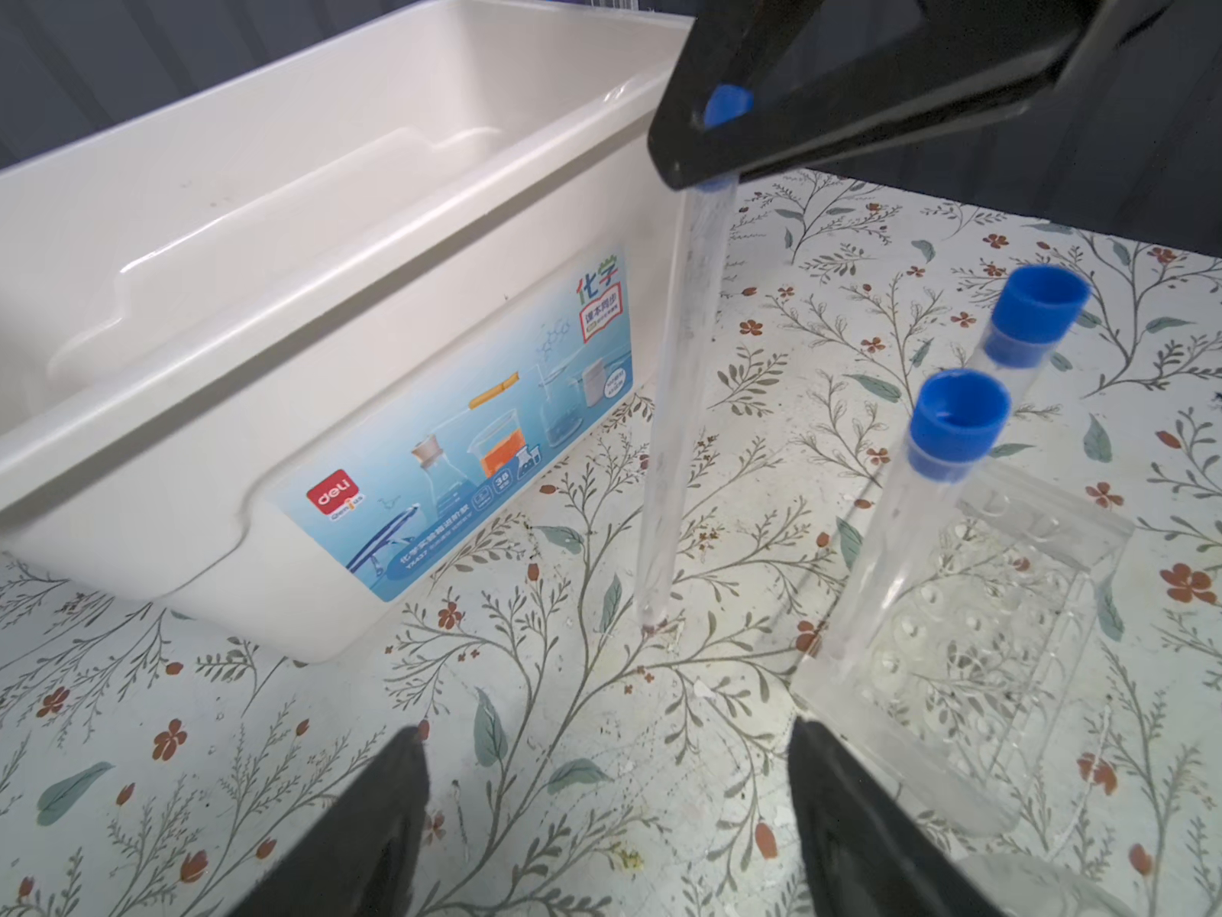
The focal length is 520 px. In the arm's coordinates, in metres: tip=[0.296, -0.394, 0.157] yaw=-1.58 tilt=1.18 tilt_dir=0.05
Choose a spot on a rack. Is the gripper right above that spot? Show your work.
Rack: pixel (1049, 604)
Going straight down, the gripper lands at: (656, 848)
Gap right in the picture ≈ 0.182 m
Gap up in the picture ≈ 0.080 m
Picture right, in the arm's axes = (cos(yaw), sin(yaw)) = (cos(-1.58), sin(-1.58)) = (-0.009, -1.000)
Picture up, in the arm's axes = (-sin(yaw), cos(yaw)) = (1.000, -0.009)
Move = gap right × picture right + gap up × picture up = 0.182 × (-0.009, -1.000) + 0.080 × (1.000, -0.009) = (0.078, -0.183) m
Goal = tip + move = (0.296, -0.394) + (0.078, -0.183) = (0.374, -0.577) m
Distance to move = √(0.078² + (-0.183)²) = 0.199 m
Lined up (within 0.02 m)? 0.199 ≥ 0.02, so no
